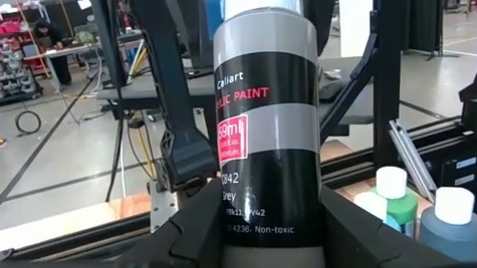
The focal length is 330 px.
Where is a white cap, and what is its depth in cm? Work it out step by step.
Location: (455, 199)
Endpoints: (454, 187), (454, 224)
Size in the image = 224 - 187 = 37 px
Real size: about 3.2 cm
Depth = focal length * real size / size in the image = 330 * 3.2 / 37 = 28.5 cm
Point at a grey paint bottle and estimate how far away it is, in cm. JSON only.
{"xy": [452, 228], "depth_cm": 27.8}
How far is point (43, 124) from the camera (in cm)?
418.9
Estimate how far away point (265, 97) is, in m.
0.088
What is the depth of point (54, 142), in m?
3.630
